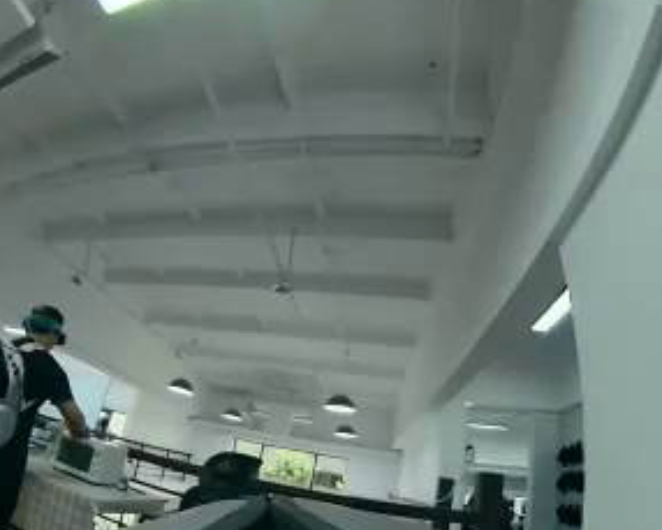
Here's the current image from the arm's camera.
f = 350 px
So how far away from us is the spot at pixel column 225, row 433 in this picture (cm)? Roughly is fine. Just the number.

482

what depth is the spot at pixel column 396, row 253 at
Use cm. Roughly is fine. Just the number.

387

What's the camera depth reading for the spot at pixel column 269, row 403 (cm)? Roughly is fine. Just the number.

518

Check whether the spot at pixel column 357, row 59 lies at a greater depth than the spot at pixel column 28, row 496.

Yes

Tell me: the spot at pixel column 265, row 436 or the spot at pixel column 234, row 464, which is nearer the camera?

spot at pixel column 234, row 464

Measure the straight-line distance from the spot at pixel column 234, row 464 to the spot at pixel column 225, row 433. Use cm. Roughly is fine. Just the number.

428

